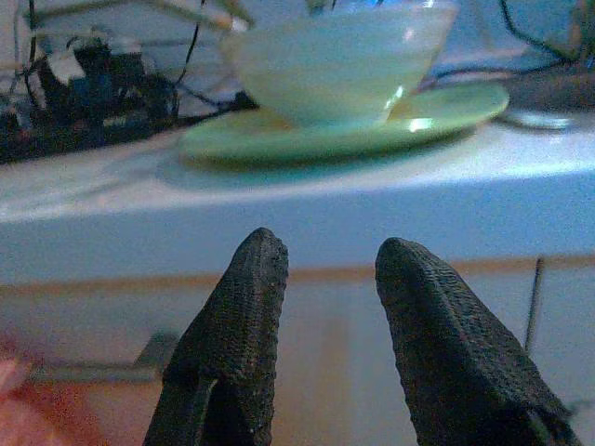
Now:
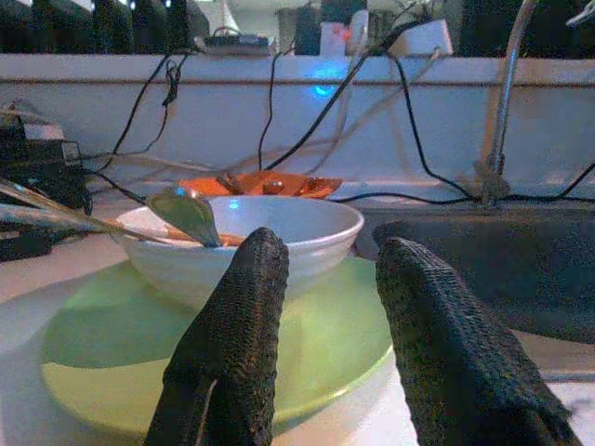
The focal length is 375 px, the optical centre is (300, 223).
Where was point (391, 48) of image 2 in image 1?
out of view
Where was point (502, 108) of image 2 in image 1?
out of view
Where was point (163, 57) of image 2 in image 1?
out of view
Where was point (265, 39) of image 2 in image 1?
out of view
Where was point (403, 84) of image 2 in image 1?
out of view
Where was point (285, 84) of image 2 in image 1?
out of view
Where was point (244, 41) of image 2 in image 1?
out of view
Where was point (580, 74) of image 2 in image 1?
out of view
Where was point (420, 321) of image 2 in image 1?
on the gripper
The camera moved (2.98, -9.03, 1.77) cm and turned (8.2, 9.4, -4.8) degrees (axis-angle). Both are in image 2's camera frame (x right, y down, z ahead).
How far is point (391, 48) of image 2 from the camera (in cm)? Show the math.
Same point in image 1: out of view, so can't triangulate
Depth by eye ≈ 61.1 cm
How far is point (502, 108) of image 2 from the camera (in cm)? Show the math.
Same point in image 1: out of view, so can't triangulate
Depth by eye ≈ 59.0 cm
